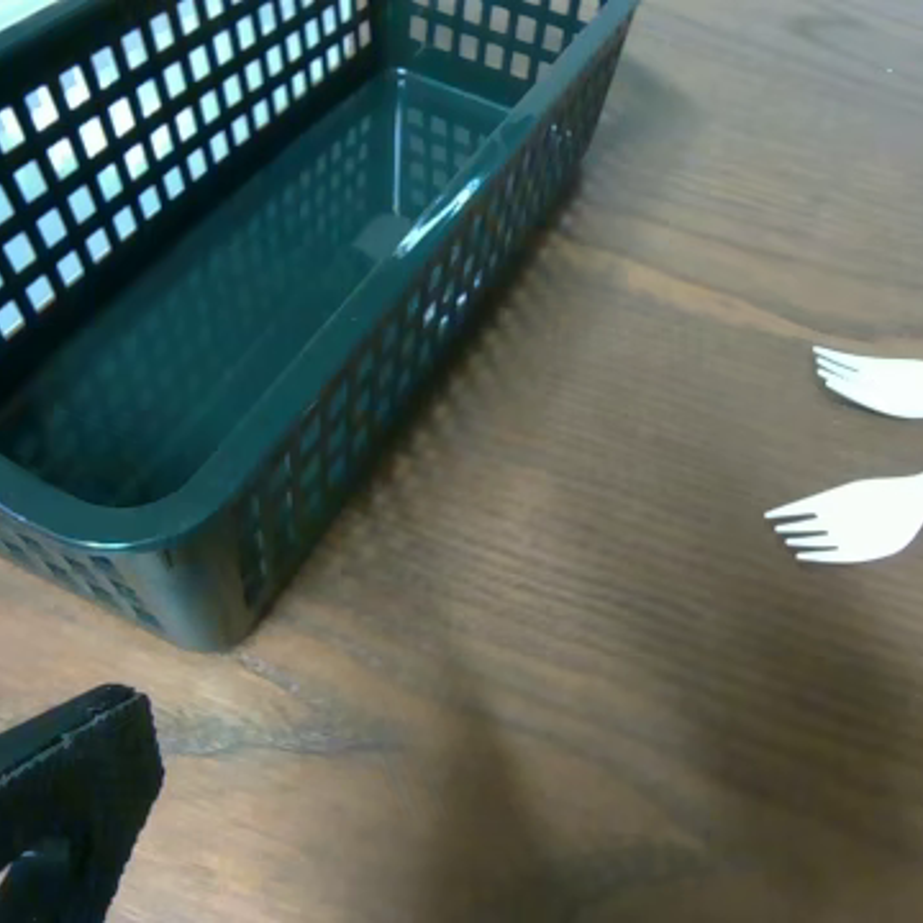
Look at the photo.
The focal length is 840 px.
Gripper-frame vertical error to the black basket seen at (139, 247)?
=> up 2.1 cm
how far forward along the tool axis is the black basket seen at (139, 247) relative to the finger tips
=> 20.5 cm
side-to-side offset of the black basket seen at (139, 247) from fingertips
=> left 13.3 cm
